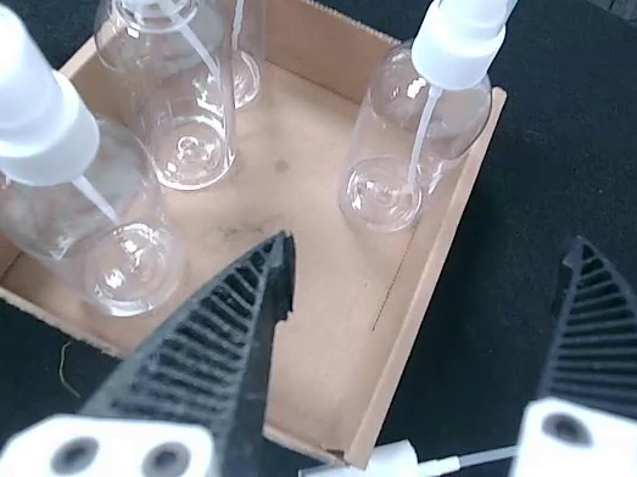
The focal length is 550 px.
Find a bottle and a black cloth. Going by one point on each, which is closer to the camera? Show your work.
Bottle: pixel (423, 114), depth ≈ 17.0 cm
Black cloth: pixel (621, 147), depth ≈ 28.4 cm
Compare the depths: 17.0 < 28.4
Closer to the camera: bottle
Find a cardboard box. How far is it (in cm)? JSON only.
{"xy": [363, 287], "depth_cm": 23.1}
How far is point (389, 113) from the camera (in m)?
0.175
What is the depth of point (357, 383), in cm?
20.4
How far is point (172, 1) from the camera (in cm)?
15.1
